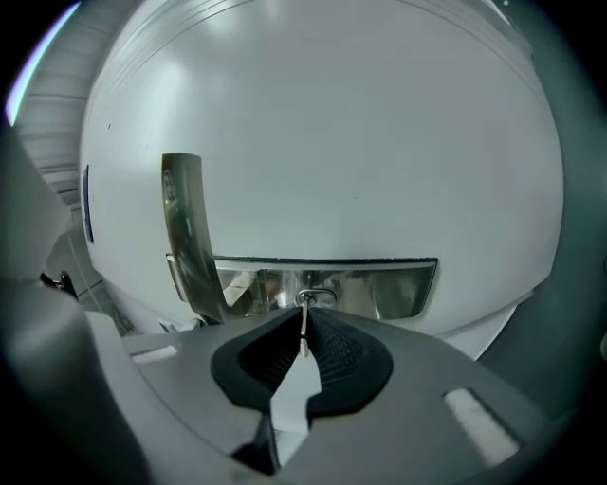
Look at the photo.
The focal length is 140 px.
Report the depth value at point x=283, y=113. No need to be exact. Tell me briefly. -> Depth: 91mm.
How far back from the lens is point x=268, y=145? No need to be exact. Tell me briefly. -> Roughly 100mm from the viewpoint.
Point x=261, y=123 and point x=407, y=253: distance? No need to be exact. Tell me briefly. -> 164mm
Guess how far point x=410, y=200 is from the lens. No need to be exact. Tell me briefly. -> Approximately 98mm.
please estimate depth for point x=318, y=243
No need to be exact. Tell me briefly. -> That's 117mm.
In the actual world, point x=410, y=200 is how far from point x=268, y=145? No need to be exact. Tell me briefly. -> Roughly 121mm.
Point x=312, y=243 — depth? No need to be exact. Tell me briefly. -> Its depth is about 117mm.
